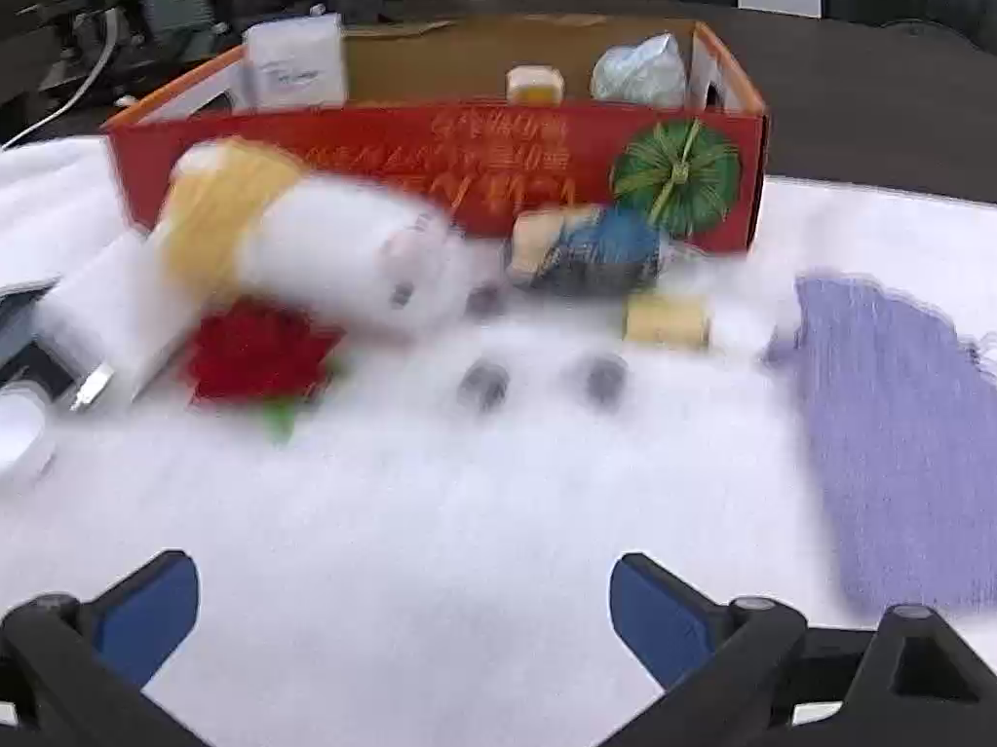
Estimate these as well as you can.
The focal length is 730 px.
Query: If you measured both the purple pouch and the red flower, which would turn out narrower?
Result: the red flower
Query: With respect to the purple pouch, does the plush toy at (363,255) appear down or up in the frame?
Result: up
Query: right or left: where does the purple pouch have to go to get to the red flower?
Result: left
Query: Answer right or left: where is the purple pouch relative to the plush toy in the photo?
Result: right
Query: Which way, up or down in the image, would the red flower have to slide to end up at the purple pouch?
Result: down
